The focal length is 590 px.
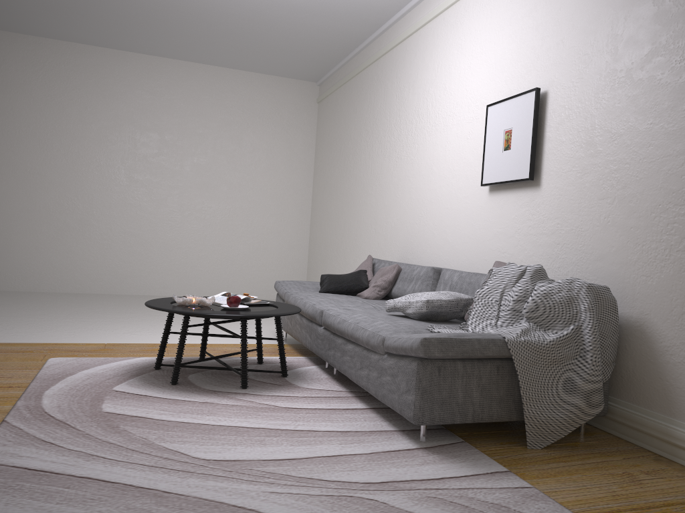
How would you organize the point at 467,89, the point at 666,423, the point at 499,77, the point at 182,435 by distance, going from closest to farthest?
1. the point at 182,435
2. the point at 666,423
3. the point at 499,77
4. the point at 467,89

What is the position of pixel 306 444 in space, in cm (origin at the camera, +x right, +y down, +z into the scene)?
(-25, 79, 251)

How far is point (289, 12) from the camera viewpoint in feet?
20.0

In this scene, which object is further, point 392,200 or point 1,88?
point 1,88

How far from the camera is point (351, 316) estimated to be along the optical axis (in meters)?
3.57

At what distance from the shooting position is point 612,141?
313cm

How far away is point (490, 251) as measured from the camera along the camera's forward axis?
165 inches

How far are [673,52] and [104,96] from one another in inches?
276

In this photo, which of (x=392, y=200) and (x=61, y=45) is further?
(x=61, y=45)

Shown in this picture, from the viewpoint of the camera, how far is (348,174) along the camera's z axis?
7.21m

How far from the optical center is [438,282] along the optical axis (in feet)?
13.8

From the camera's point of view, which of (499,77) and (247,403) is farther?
(499,77)

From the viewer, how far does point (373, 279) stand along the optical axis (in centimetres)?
497

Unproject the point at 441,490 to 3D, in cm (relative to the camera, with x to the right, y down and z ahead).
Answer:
(27, 84, 213)

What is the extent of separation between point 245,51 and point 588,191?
547 cm

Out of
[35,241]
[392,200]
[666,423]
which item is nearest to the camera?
[666,423]

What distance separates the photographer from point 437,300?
3388 millimetres

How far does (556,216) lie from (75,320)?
4367 mm

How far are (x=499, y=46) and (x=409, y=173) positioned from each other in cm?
161

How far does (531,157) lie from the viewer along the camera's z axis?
3673 mm

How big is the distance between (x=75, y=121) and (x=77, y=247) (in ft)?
5.34

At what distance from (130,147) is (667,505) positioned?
7481 millimetres

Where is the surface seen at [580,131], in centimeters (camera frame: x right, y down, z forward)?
(122, -71, 337)
